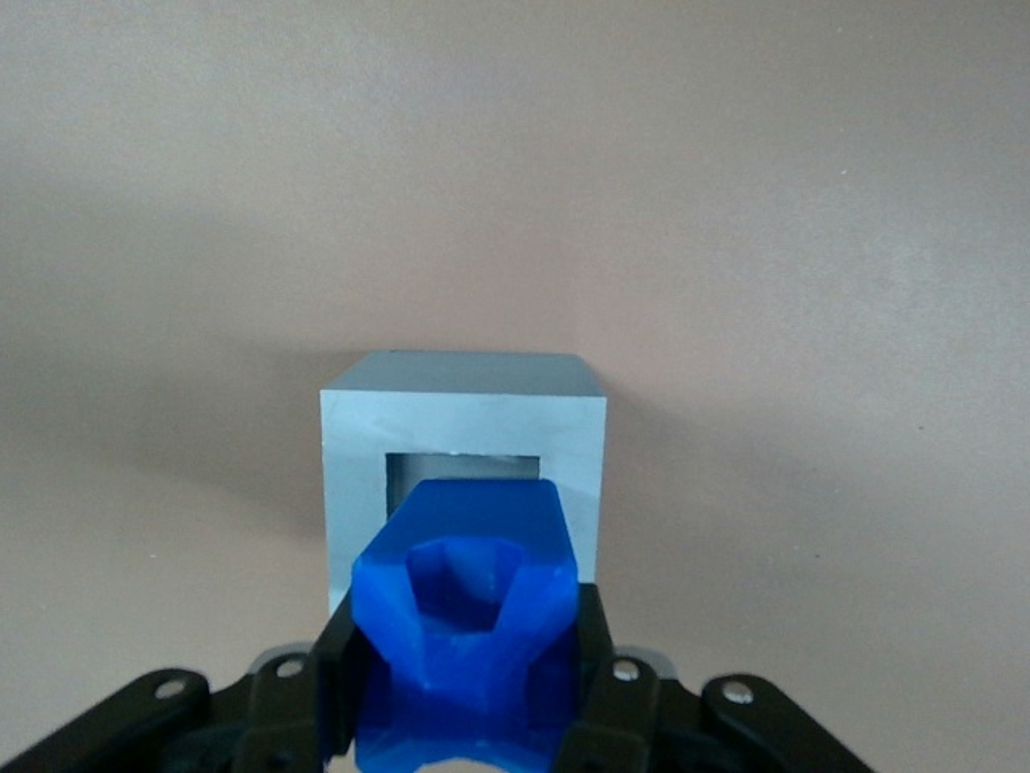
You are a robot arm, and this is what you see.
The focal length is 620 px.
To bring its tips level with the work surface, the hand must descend 128 mm.
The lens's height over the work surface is 268 mm.
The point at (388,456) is 77 mm above the work surface.
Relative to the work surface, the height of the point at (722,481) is 0 mm.
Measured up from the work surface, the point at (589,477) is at 78 mm.
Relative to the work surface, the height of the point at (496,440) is 77 mm.
